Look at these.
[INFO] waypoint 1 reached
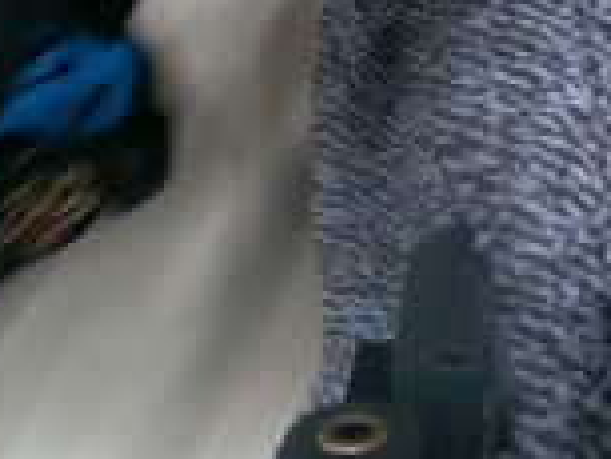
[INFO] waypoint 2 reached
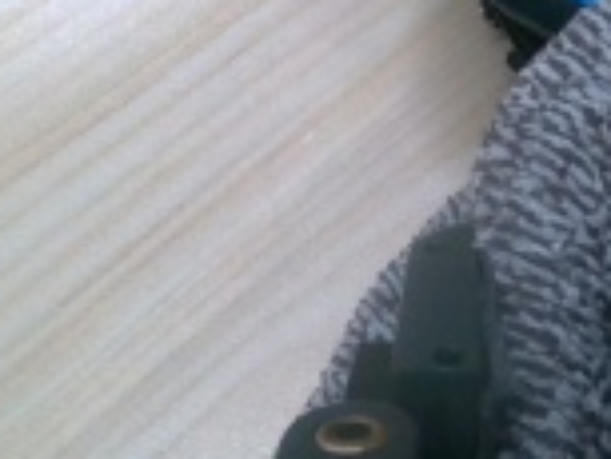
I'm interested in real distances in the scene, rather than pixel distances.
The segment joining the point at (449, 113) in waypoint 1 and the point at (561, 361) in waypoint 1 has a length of three centimetres.
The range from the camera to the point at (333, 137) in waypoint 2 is sixteen centimetres.
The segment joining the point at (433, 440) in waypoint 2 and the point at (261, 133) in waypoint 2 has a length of ten centimetres.
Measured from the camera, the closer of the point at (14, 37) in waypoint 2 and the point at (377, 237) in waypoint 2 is the point at (377, 237) in waypoint 2.
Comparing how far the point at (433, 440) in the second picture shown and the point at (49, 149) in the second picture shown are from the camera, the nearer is the point at (433, 440) in the second picture shown.
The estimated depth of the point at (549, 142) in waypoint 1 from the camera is eight centimetres.
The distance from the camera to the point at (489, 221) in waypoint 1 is eight centimetres.
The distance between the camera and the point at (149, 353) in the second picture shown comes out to fifteen centimetres.
